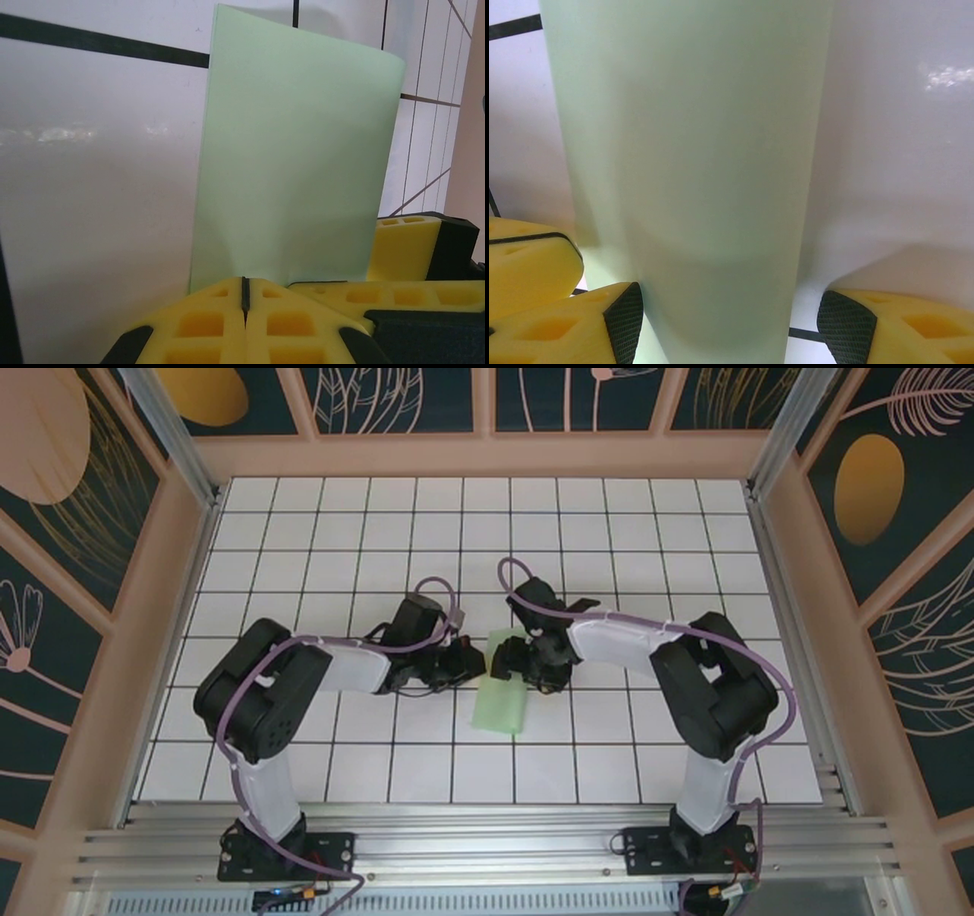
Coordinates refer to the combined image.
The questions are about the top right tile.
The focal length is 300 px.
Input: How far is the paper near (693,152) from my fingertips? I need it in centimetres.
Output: Looks like 4.9 centimetres.
